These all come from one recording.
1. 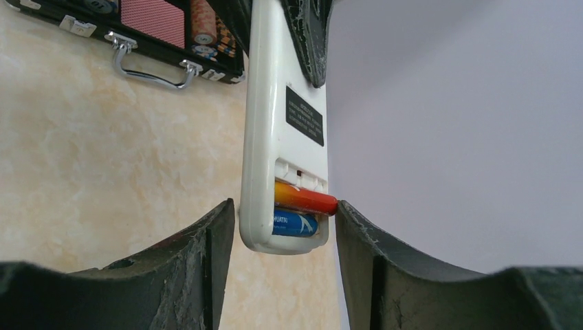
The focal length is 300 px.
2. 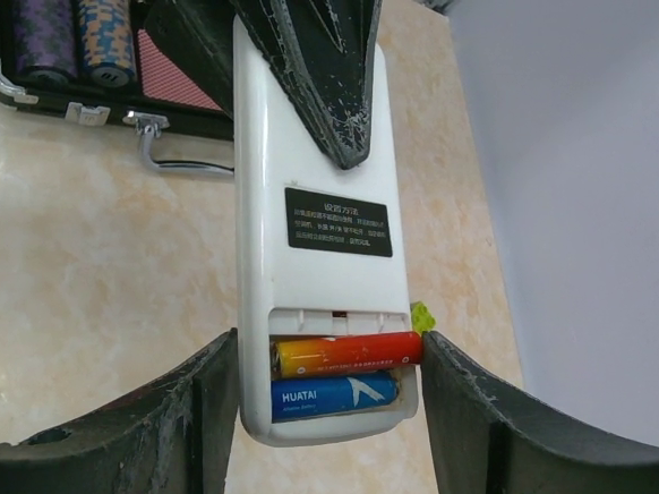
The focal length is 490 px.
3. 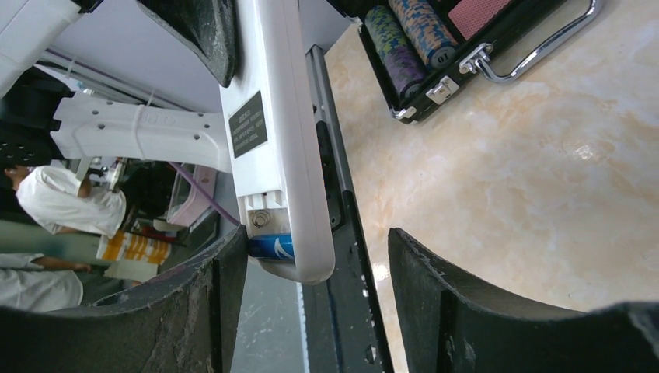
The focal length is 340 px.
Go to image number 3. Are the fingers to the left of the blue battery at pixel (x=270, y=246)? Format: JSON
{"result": false}
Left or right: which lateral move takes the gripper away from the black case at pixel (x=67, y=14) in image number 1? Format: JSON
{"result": "right"}
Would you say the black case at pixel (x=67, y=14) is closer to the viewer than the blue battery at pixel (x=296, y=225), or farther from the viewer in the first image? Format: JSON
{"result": "farther"}
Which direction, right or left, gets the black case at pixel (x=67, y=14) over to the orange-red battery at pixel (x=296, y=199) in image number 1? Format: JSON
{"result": "right"}
